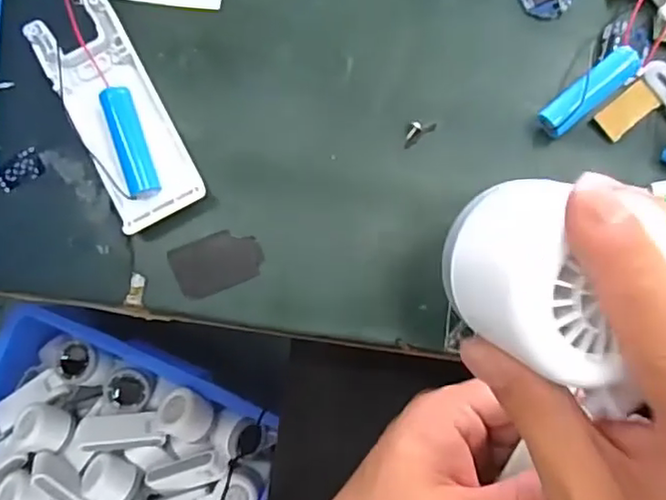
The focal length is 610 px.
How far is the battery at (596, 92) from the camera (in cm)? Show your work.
Edges: (542, 131), (639, 52)
Physical span ≈ 5.7 cm
Span in pixels = √((639 - 542)² + (131 - 52)²) = 125 px
Distance from the camera = focal length · physical span / span in pixels = 610 · 5.7 / 125 = 27.8 cm
